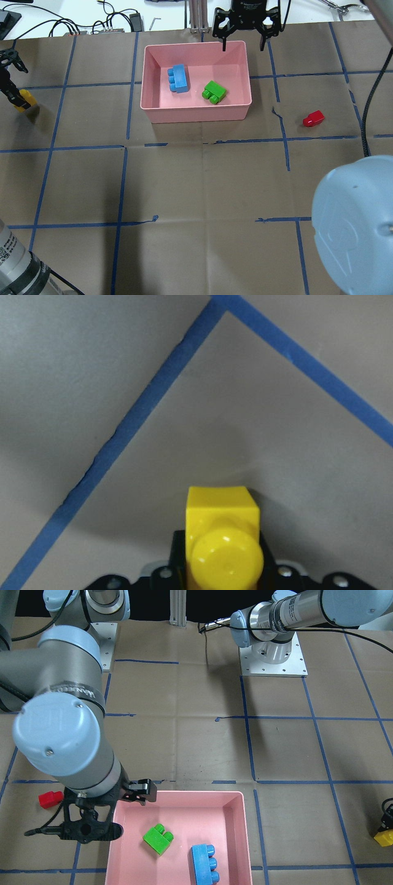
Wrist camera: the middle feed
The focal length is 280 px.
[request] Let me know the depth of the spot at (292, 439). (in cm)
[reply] 15.6 centimeters, roughly.
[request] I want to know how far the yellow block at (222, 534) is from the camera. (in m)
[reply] Estimated at 0.107 meters.
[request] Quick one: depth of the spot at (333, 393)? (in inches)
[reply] That's 6.1 inches.
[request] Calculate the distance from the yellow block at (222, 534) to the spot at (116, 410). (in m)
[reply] About 0.085 meters, straight-line.
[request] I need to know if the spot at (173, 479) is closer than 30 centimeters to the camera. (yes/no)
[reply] yes
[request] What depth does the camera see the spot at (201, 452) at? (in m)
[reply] About 0.155 meters from the camera.
